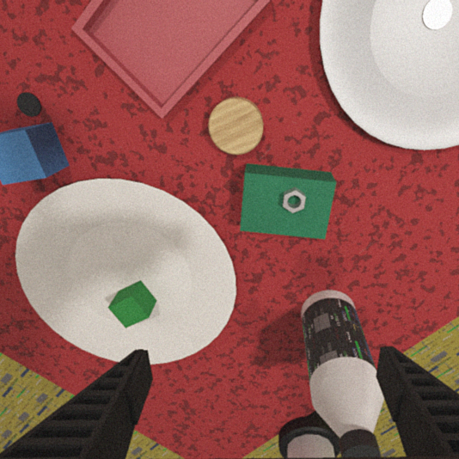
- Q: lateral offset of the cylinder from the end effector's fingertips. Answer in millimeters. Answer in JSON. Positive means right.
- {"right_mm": -23}
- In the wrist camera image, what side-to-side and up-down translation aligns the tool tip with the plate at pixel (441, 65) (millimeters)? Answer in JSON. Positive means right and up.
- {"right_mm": 157, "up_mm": 98}
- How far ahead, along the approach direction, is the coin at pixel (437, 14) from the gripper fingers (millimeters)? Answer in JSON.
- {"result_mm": 246}
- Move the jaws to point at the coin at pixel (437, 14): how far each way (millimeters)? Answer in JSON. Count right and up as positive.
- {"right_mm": 144, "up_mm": 137}
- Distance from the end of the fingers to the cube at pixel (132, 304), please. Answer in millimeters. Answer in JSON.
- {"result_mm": 303}
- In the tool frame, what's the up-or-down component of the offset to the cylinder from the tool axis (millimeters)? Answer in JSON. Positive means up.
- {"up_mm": 49}
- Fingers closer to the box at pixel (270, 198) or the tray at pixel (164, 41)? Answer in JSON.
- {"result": "box"}
